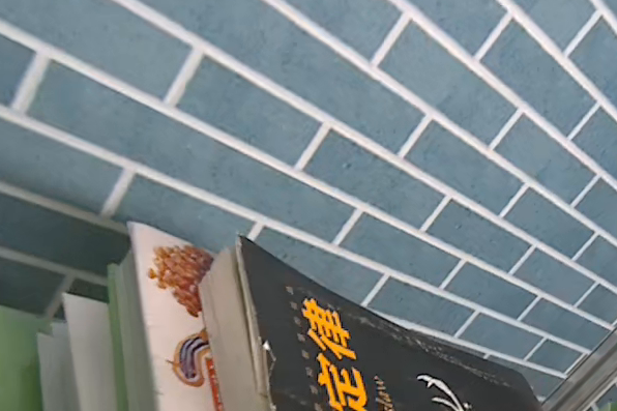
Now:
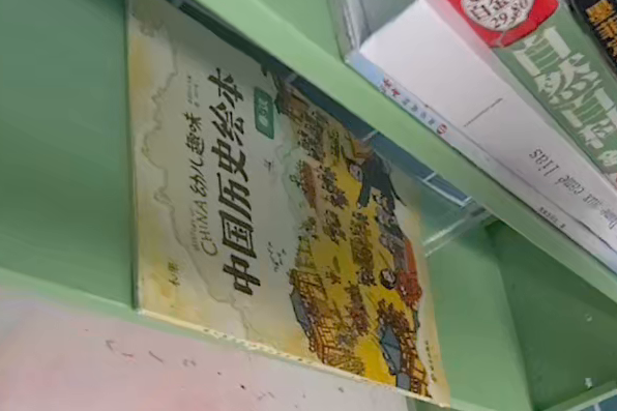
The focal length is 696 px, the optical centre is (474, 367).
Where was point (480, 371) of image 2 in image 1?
out of view
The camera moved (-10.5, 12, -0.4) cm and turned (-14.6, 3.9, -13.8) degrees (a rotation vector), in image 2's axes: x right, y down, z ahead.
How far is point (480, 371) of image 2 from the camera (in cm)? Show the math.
Same point in image 1: out of view, so can't triangulate
Depth: about 55.6 cm
